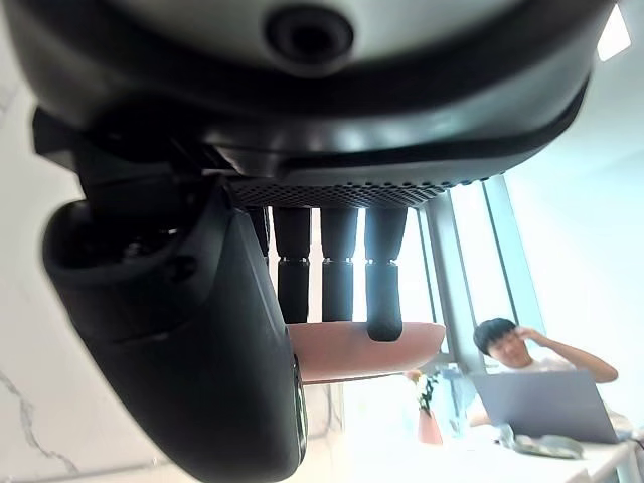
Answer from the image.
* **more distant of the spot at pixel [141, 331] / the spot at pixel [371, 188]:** the spot at pixel [371, 188]
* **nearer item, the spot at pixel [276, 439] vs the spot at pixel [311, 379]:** the spot at pixel [276, 439]
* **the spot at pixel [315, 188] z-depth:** 7.8cm
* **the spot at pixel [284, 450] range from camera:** 8.1cm
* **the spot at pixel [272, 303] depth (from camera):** 7.6cm
